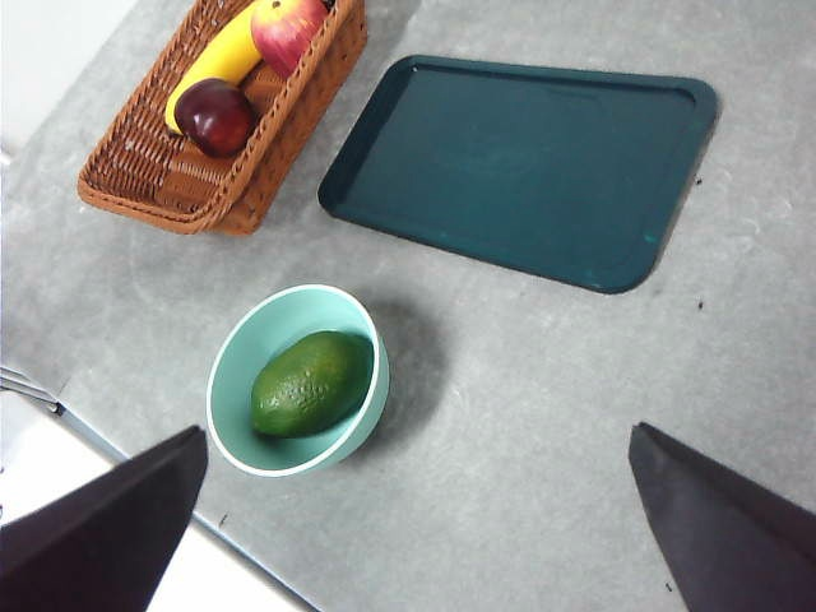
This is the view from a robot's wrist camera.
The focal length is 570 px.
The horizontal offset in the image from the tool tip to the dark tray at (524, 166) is 0.075m to the right.
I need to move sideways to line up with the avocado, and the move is 0.066m to the left.
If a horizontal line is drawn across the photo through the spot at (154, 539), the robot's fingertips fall above it.
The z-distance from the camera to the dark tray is 0.409m.
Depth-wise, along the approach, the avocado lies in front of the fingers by 0.205m.
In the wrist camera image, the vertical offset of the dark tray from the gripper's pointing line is 0.016m up.
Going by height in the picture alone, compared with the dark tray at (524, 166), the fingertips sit lower.
